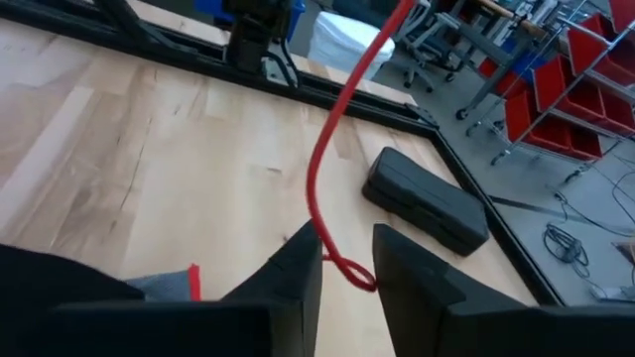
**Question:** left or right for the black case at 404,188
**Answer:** right

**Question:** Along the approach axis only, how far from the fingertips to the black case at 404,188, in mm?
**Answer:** 254

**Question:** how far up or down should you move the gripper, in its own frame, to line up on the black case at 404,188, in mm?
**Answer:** 86 down

